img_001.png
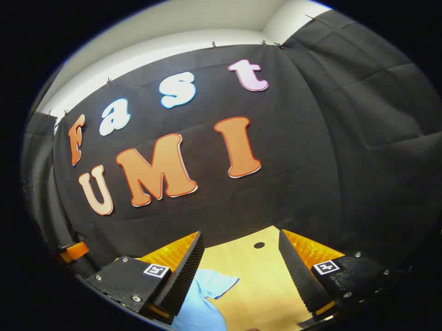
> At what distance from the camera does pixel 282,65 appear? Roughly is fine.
0.65 m
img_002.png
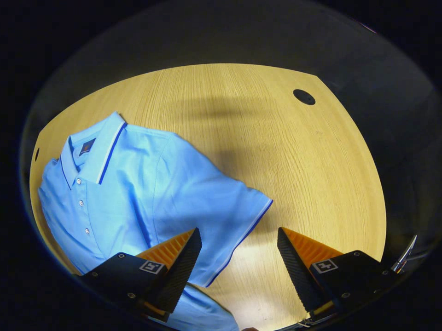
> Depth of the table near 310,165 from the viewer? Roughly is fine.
0.18 m
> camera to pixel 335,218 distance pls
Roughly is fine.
0.15 m
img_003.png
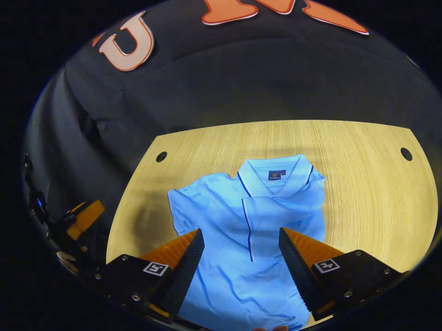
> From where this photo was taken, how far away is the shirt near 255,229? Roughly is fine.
0.25 m
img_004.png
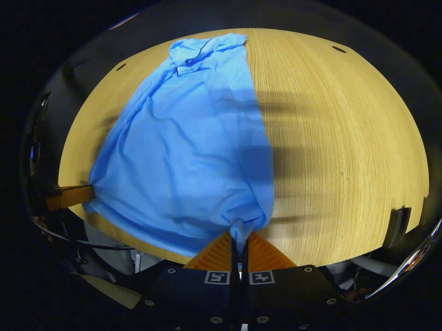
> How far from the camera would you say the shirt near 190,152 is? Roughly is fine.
0.17 m
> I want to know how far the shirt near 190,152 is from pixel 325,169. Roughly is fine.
0.16 m
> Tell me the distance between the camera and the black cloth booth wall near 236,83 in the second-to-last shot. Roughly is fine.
0.34 m
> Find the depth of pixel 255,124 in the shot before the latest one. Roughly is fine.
0.48 m
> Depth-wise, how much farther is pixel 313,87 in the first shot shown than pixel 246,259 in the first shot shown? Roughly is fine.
0.12 m
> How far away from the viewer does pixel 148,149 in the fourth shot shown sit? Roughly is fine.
0.18 m
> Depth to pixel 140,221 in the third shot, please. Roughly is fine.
0.38 m
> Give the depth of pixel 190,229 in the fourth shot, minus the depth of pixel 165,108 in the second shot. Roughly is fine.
-0.06 m
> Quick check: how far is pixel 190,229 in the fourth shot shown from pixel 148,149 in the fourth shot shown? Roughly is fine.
0.13 m
